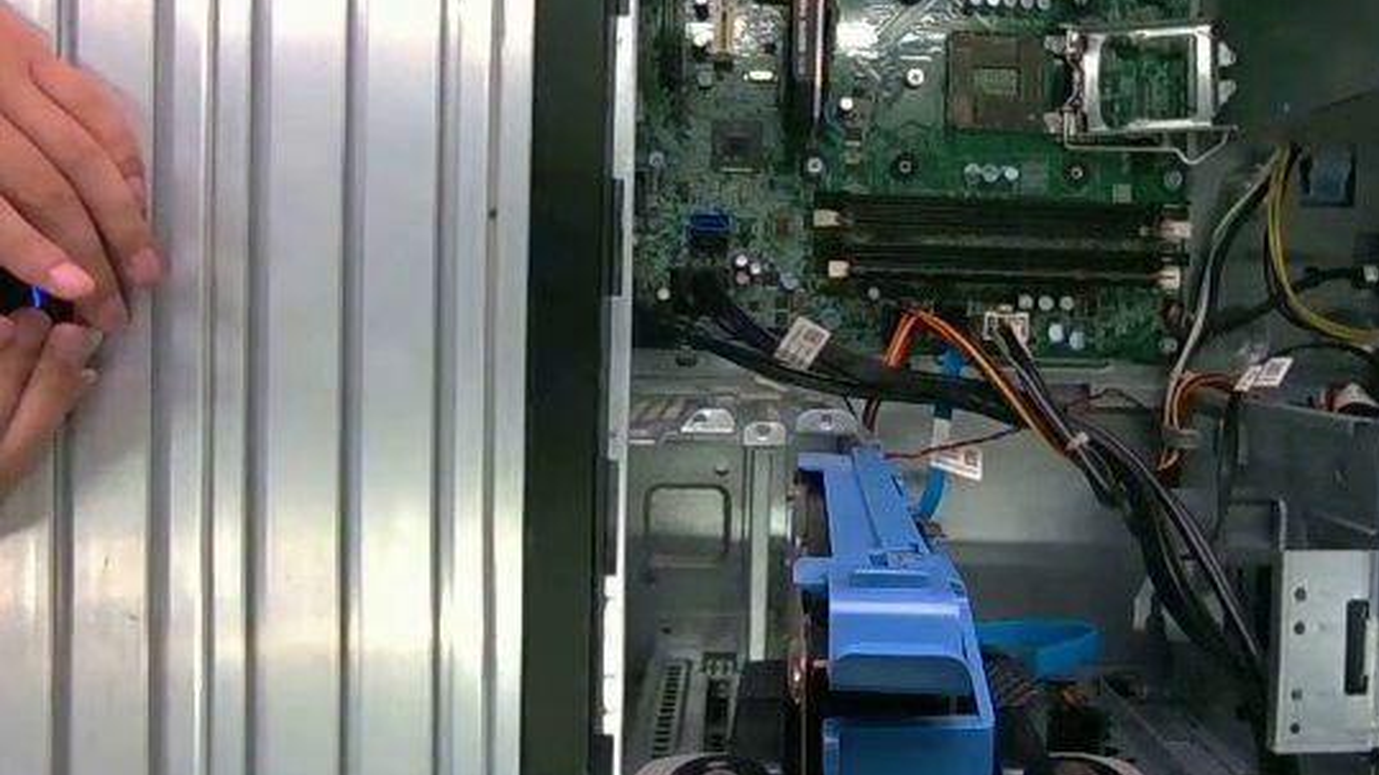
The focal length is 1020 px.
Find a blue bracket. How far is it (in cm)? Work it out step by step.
Location: (912, 760)
Endpoints: (833, 692), (983, 678)
Size in the image = √((983 - 833)² + (692 - 678)²) = 151 px
Physical size ≈ 2.0 cm
Depth = focal length · physical size / size in the image = 1020 · 2.0 / 151 = 13.5 cm
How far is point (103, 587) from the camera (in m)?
0.430
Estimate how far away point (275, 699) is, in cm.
43.6
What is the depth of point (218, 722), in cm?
43.4
